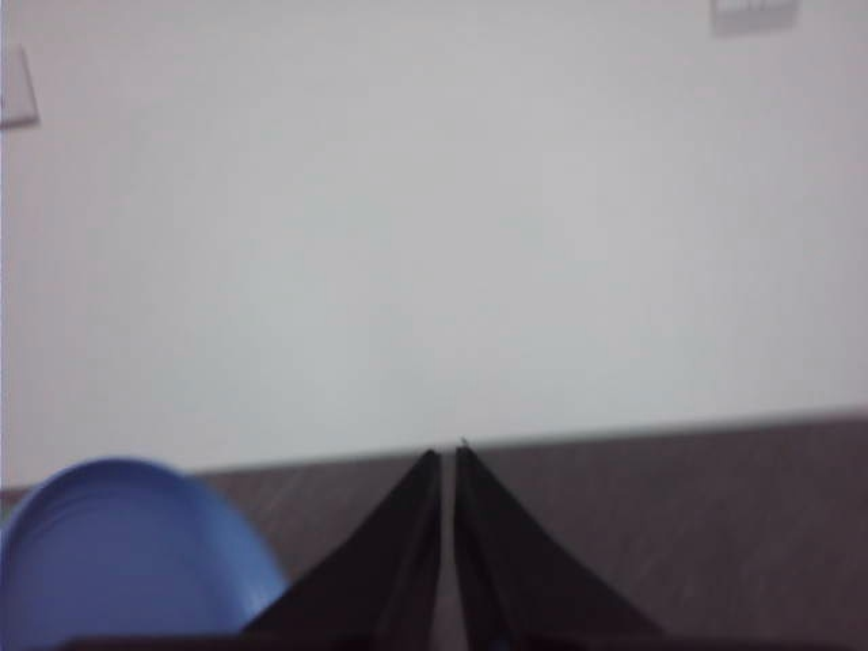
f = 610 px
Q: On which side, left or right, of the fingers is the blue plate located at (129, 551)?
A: Left.
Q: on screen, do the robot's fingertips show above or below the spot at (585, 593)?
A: Above.
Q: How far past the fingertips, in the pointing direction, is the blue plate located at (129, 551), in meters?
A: 0.181 meters.
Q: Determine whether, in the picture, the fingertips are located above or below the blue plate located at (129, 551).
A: Above.
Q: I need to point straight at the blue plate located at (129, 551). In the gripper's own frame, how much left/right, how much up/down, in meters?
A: Left 0.184 meters, down 0.180 meters.
